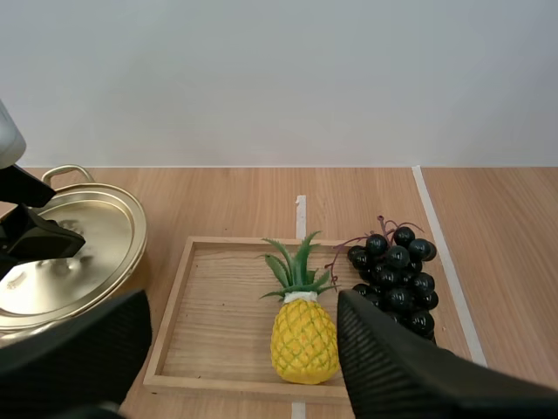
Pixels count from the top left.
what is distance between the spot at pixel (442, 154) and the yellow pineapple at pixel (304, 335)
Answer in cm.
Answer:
33.9 cm
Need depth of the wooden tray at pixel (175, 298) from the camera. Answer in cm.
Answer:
33.8 cm
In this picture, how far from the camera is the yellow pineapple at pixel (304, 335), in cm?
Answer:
26.4 cm
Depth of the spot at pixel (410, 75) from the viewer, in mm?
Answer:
385 mm
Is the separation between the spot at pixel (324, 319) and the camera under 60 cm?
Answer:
yes
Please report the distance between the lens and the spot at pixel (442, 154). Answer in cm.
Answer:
46.6 cm
